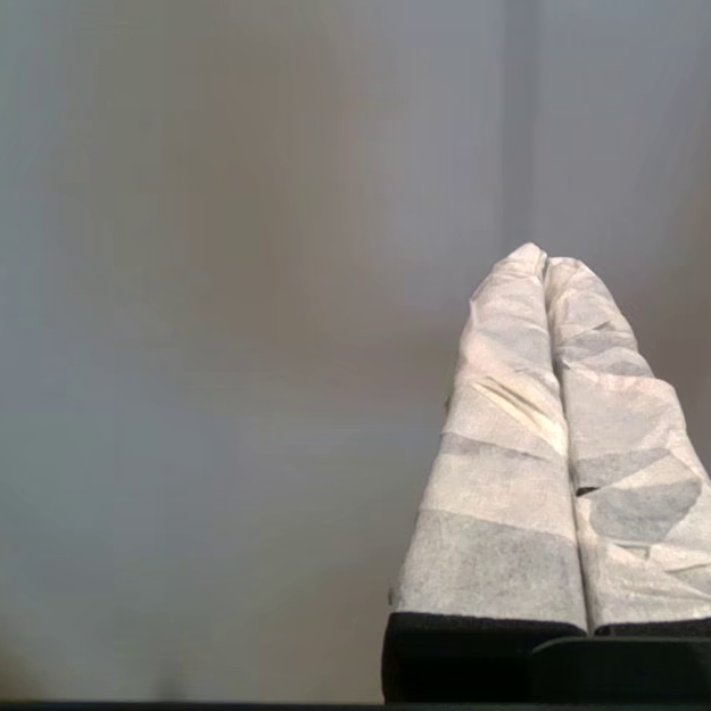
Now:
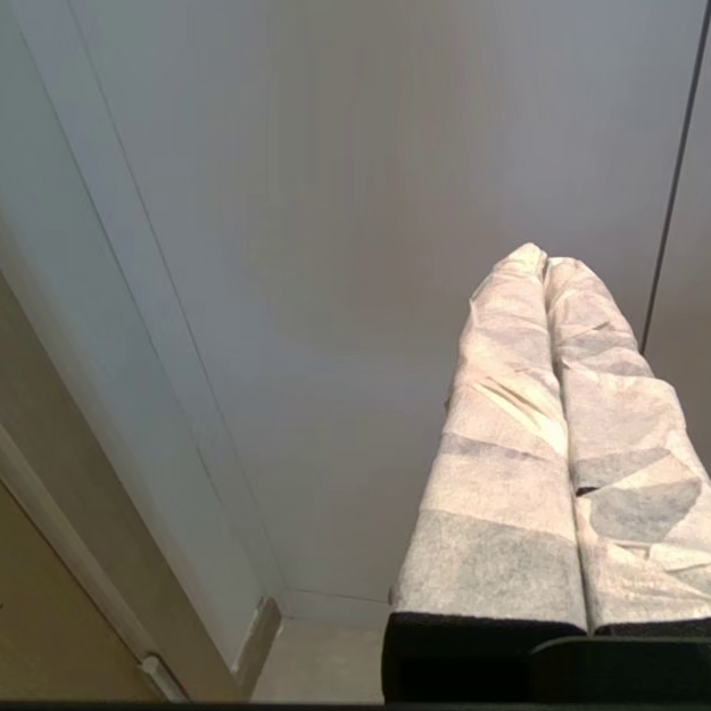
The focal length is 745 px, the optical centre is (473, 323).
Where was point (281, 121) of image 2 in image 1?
[53, 200]
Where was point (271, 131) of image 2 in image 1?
[43, 212]
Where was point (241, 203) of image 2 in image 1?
[24, 294]
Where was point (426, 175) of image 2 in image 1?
[235, 243]
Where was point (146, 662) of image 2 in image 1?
out of view
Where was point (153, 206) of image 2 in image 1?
out of view
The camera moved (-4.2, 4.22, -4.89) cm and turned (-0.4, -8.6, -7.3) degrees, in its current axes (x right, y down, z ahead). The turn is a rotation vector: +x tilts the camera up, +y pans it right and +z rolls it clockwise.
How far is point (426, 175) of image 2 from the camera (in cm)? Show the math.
In image 1: (235, 243)
Lens distortion: small
Without the rotation = (235, 243) rotated by (0.4, 8.6, 7.3) degrees = (365, 219)
Parallax in x = 365 − 426 = -61 px
Pixels from centre = 365 − 473 = -108 px
Depth = (focal length × move right − pixels from centre × move ahead) ÷ parallax = (745 × (-4.2) − (-108) × (-4.89)) ÷ (-61) = (-3129 − 528.12) ÷ (-61) = -3657.12 ÷ (-61) = 60.0 cm
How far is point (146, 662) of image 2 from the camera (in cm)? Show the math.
In image 1: out of view, so can't triangulate
Estimated depth ≈ 80.4 cm
